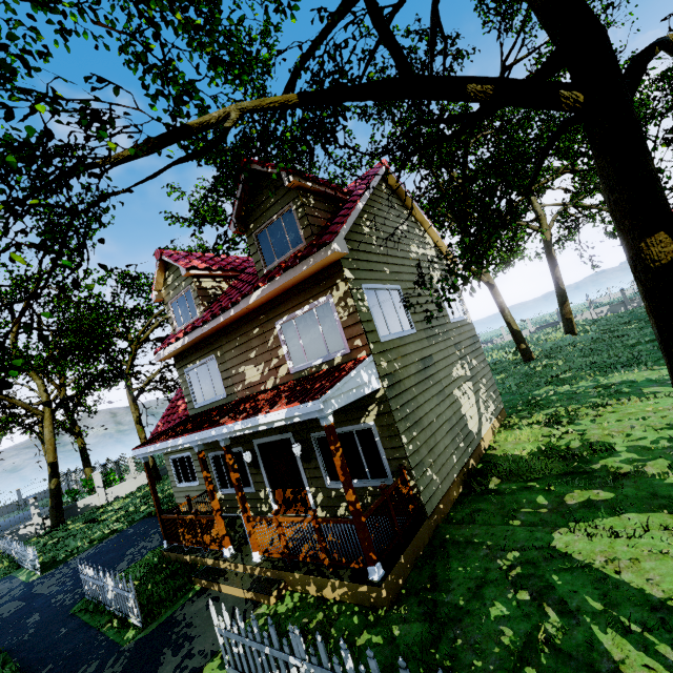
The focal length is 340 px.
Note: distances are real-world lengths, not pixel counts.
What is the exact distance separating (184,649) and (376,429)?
527cm

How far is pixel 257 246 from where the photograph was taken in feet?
29.1

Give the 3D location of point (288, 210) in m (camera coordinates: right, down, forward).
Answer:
(-1.16, -3.04, 8.14)

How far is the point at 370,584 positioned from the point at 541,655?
7.88 feet

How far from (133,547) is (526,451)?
543 inches

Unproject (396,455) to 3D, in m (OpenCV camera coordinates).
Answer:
(1.28, 2.53, 7.12)

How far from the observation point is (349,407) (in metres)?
7.70

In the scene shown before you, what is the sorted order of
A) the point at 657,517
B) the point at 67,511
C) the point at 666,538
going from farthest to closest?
the point at 67,511, the point at 657,517, the point at 666,538

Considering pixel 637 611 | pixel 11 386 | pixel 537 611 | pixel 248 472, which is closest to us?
pixel 11 386

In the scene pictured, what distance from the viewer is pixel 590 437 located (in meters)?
8.89

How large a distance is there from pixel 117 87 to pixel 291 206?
15.1 ft

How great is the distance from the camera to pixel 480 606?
4789 mm

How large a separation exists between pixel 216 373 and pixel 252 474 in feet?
10.9

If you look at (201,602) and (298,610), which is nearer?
(298,610)

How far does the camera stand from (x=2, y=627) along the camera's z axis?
9539mm

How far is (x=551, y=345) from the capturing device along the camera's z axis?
88.8ft

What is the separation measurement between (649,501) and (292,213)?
29.3 feet

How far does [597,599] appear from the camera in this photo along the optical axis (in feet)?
14.1

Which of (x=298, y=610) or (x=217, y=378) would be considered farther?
(x=217, y=378)

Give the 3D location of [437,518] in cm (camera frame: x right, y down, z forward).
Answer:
(216, 389, 717)

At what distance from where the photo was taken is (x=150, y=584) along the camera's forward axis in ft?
28.9

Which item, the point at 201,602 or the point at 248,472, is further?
the point at 248,472

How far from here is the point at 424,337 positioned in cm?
951
